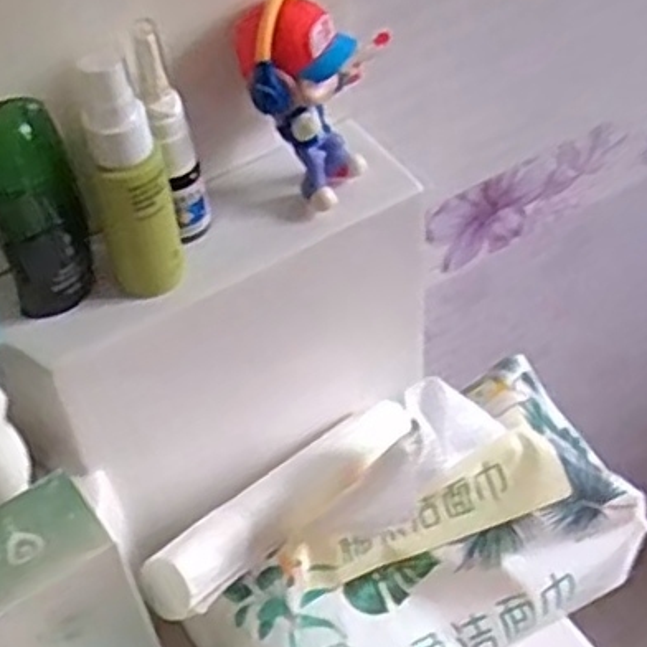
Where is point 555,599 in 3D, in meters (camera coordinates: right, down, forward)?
(0.110, 0.132, 0.474)

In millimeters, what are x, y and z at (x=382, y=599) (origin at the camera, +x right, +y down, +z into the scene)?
(27, 128, 459)

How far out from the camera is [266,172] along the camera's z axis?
0.439 metres

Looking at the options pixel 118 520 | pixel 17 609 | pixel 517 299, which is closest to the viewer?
pixel 17 609

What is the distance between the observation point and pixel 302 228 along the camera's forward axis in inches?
16.74

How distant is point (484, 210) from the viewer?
0.611 m

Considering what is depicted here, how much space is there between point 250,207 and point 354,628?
0.644 feet

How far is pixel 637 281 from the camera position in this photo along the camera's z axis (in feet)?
2.808

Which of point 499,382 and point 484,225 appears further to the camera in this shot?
point 484,225

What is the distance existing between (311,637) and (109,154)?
0.235 m

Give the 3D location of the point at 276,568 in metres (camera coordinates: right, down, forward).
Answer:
(-0.021, 0.107, 0.432)

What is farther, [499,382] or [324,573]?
[499,382]

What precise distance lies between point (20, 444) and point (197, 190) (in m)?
0.125

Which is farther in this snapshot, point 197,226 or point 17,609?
point 197,226

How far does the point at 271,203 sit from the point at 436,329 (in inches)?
9.99

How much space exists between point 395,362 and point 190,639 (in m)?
0.171

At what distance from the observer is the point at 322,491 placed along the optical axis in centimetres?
45.2

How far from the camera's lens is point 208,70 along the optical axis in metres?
0.441

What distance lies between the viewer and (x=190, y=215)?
16.12 inches

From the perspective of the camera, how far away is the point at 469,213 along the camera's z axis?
0.604m

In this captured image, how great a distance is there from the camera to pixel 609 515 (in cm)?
46.5

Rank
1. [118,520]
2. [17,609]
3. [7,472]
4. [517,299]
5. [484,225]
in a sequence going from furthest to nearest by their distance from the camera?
[517,299] > [484,225] > [118,520] > [7,472] > [17,609]

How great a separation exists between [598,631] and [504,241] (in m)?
0.769
